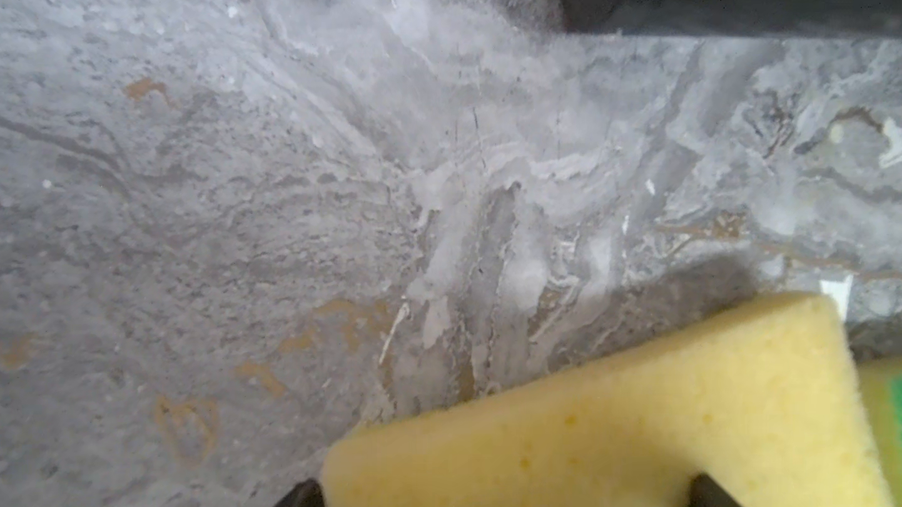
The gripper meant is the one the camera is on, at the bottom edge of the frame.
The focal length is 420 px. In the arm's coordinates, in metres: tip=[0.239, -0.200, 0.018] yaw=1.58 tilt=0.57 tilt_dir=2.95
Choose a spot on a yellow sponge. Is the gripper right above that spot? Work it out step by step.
Yellow sponge: pixel (506, 506)
Where the gripper would land: (502, 496)
Gap right in the image ~ -0.001 m
Gap up in the image ~ 0.003 m
Image right, in the arm's axes = (cos(yaw), sin(yaw)) = (cos(1.58), sin(1.58)) = (-0.009, 1.000)
Image up, in the arm's axes = (-sin(yaw), cos(yaw)) = (-1.000, -0.009)
Move = gap right * image right + gap up * image up = -0.001 * (-0.009, 1.000) + 0.003 * (-1.000, -0.009) = (-0.003, -0.001) m
New position = tip + move = (0.239, -0.200) + (-0.003, -0.001) = (0.236, -0.201) m
Length of the move = sqrt((-0.003)**2 + (-0.001)**2) = 0.003 m
Lined up (within 0.02 m)? 0.003 < 0.02, so yes
